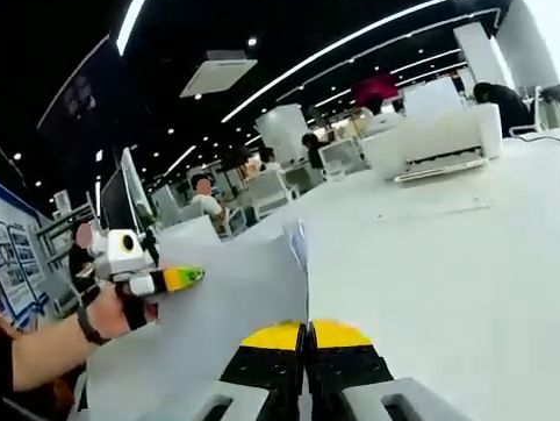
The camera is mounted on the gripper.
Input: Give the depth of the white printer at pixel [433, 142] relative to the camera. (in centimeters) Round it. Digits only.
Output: 55
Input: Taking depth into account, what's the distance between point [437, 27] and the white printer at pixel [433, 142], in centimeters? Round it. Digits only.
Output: 522
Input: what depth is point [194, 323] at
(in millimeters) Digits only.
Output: 255
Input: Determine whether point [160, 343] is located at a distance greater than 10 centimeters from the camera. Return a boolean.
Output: True
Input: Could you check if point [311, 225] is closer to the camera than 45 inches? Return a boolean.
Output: True
